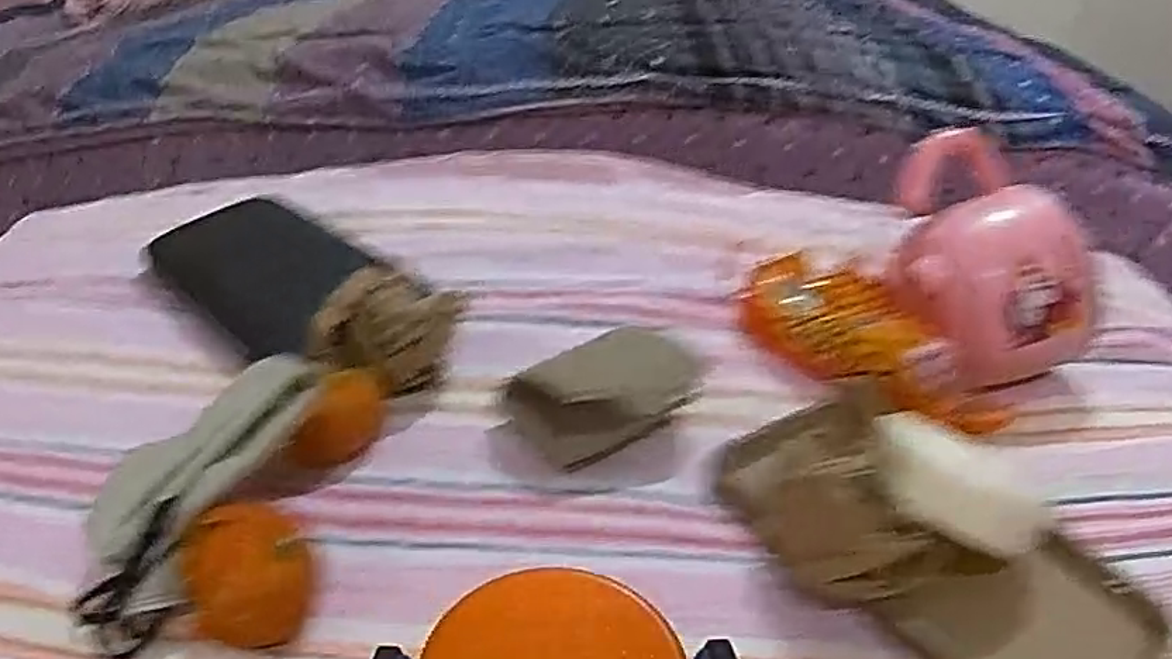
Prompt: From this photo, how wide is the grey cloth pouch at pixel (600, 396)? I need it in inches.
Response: The estimated width of the grey cloth pouch at pixel (600, 396) is 1.4 in.

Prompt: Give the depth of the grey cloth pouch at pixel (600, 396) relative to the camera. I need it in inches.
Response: From the viewpoint of this photo, the grey cloth pouch at pixel (600, 396) is 10.6 in away.

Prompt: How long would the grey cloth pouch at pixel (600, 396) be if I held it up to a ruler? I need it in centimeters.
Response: The maximum extent of the grey cloth pouch at pixel (600, 396) is roughly 6.2 cm.

